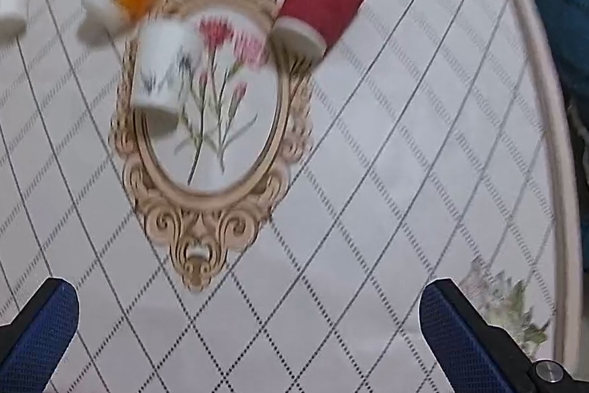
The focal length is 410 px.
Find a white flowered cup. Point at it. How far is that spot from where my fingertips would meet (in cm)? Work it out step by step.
Where the fingertips would meet: at (254, 274), depth ~ 12.9 cm
White flowered cup: at (171, 48), depth ~ 39.7 cm
Forward = object depth - fingertip depth = 39.7 - 12.9 = 26.8 cm
Right of the fingertips ~ -8.0 cm
Down from the fingertips ~ -14.9 cm
Distance = sqrt(forward**2 + right**2 + down**2) = sqrt(26.8**2 + (-8.0)**2 + (-14.9)**2) = 31.7 cm
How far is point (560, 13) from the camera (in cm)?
93.9
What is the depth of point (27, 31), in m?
0.49
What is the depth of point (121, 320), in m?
0.38
